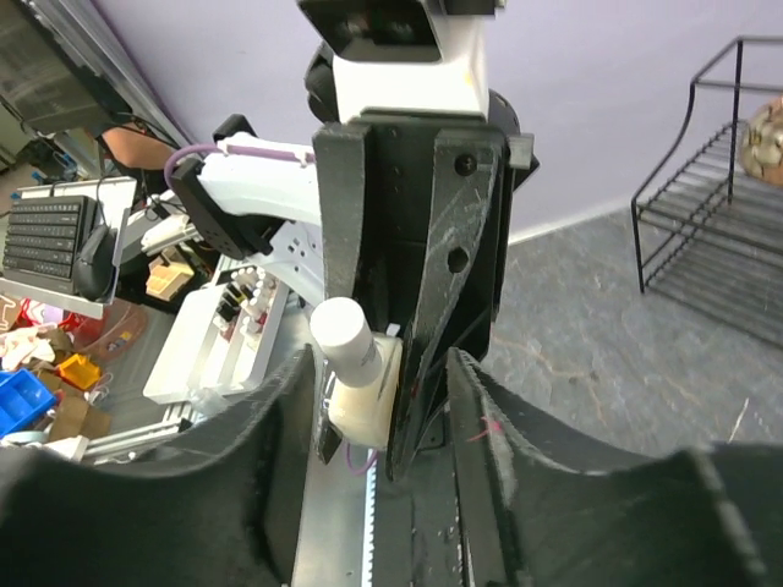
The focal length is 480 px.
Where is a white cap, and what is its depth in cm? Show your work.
Position in the image: (338, 324)
Edge pixels: (324, 351), (370, 333)
Size in the image = √((370 - 324)² + (351 - 333)²) = 49 px
Real size ≈ 1.5 cm
Distance from the camera = focal length · real size / size in the image = 480 · 1.5 / 49 = 14.7 cm
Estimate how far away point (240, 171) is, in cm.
41.7
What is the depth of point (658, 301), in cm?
64.0
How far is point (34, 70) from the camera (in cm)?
58.7
